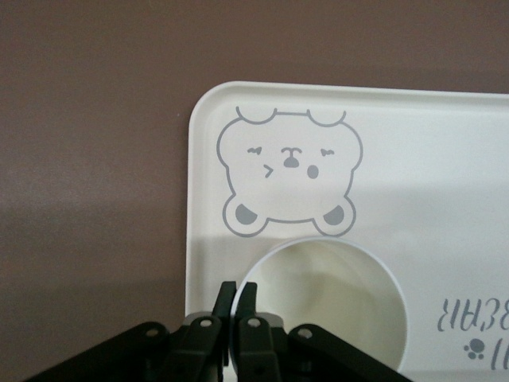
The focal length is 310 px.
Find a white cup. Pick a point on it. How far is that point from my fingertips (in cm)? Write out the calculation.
Where the fingertips would meet: at (237, 311), depth ≈ 16.4 cm
White cup: at (334, 299), depth ≈ 20.3 cm
Ahead = object depth - fingertip depth = 20.3 - 16.4 = 3.9 cm
Right of the fingertips ≈ 6.1 cm
Down from the fingertips ≈ 0.7 cm
Distance = √(ahead² + right² + down²) = √(3.9² + 6.1² + 0.7²) = 7.3 cm
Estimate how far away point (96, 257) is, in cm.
20.8
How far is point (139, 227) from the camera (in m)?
0.211
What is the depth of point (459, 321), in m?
0.225
